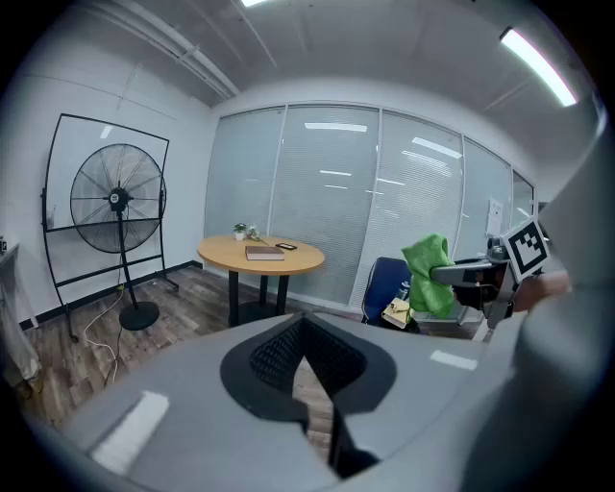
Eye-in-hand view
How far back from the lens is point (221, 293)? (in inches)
Approximately 60.1 in.
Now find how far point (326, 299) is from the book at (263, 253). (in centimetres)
Approximately 113.5 cm.
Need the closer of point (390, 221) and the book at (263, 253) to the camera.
The book at (263, 253).
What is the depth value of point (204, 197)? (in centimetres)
Approximately 177.8 cm.
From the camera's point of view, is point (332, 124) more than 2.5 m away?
No.
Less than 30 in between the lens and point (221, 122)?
No.
